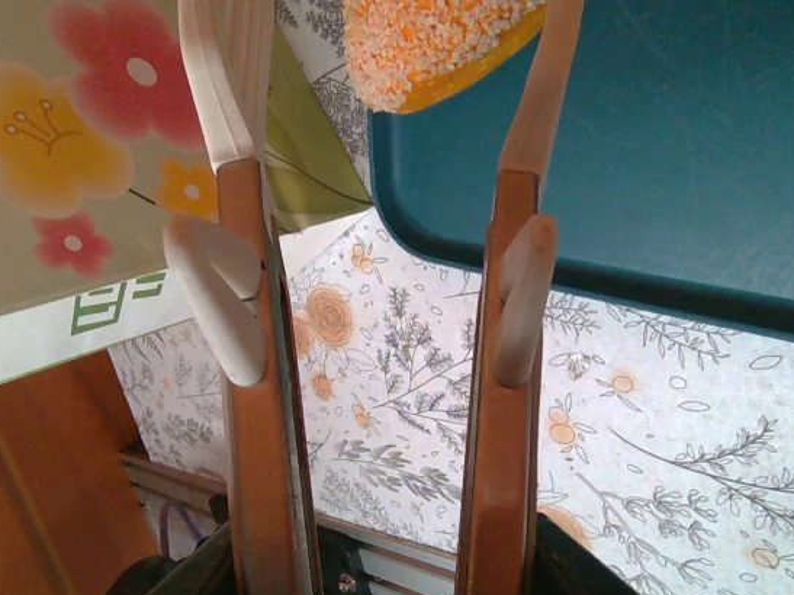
Suppose someone pokes the tray near (662, 131) so it slides right in the picture; does it go toward the centre or away from the centre of the frame? -> away from the centre
After a pan to centre the tray near (662, 131) that goes twice as far as needed, on which side of centre does the tray near (662, 131) end up, left or right? -> left
